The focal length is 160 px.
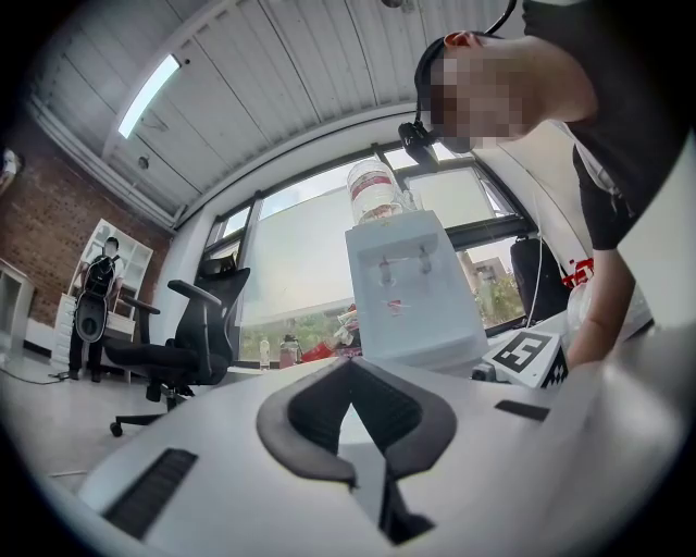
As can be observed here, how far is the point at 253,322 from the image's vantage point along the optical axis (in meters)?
1.294

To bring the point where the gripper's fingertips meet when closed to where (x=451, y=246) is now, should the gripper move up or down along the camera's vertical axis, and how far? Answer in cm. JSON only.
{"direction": "up", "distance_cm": 13.9}

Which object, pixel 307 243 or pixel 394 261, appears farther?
pixel 307 243

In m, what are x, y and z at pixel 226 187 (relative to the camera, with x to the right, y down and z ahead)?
(-1.735, -1.324, 1.912)

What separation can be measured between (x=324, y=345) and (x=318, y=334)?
30.8 cm

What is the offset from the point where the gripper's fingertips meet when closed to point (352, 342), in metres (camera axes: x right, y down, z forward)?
(0.031, 0.271, 0.678)

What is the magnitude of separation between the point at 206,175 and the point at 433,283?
10.363 feet

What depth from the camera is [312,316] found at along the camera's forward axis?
3.757ft

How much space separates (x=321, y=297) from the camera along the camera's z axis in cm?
118.1

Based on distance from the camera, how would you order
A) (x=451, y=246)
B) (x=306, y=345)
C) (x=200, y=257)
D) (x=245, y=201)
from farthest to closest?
(x=245, y=201), (x=200, y=257), (x=306, y=345), (x=451, y=246)

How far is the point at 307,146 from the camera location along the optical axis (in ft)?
5.164

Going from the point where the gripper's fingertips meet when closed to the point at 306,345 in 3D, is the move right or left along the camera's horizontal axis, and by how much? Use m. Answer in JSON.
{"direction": "left", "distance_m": 0.280}

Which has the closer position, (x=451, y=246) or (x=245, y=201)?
(x=451, y=246)

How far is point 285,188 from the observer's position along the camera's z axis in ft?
6.395

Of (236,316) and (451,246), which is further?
(236,316)

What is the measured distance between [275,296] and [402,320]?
119.2 centimetres

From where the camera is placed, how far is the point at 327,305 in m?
1.138

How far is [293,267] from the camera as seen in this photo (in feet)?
4.505

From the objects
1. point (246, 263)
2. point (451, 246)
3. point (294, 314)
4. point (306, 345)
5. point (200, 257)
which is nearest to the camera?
point (451, 246)

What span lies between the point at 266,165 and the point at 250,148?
420 millimetres

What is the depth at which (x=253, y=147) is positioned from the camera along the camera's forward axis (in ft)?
5.447

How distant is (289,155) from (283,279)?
4.962 feet

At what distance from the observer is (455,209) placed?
114.8cm

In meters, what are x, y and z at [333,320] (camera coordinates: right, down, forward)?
(-0.080, 0.290, 1.085)

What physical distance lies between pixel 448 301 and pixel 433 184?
1.420 metres

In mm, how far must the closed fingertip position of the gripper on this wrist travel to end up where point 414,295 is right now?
332

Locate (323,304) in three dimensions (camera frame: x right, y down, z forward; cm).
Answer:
(-15.5, 18.9, 115.4)
